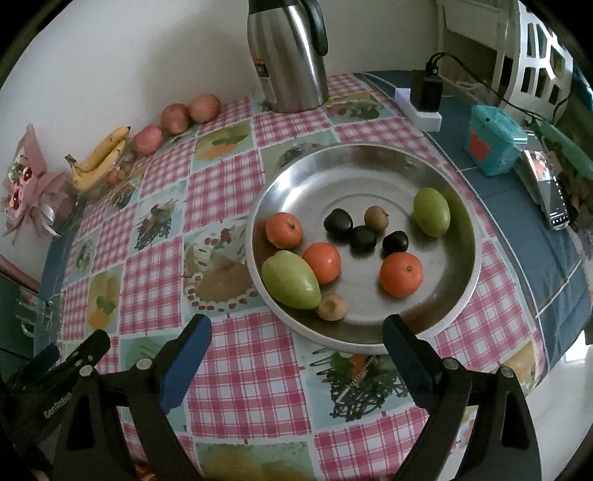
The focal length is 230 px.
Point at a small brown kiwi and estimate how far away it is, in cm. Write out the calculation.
Pixel: (332, 308)
Endpoints: (326, 320), (339, 295)
Span in the image = √((339 - 326)² + (320 - 295)²) = 28 px
Actual span ≈ 2.3 cm
Distance from the camera = focal length × actual span / span in the image = 230 × 2.3 / 28 = 18.9 cm
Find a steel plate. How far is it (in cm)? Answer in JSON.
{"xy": [353, 177], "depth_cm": 25.9}
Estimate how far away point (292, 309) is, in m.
0.185
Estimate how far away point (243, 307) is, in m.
0.218
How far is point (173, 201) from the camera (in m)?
0.316
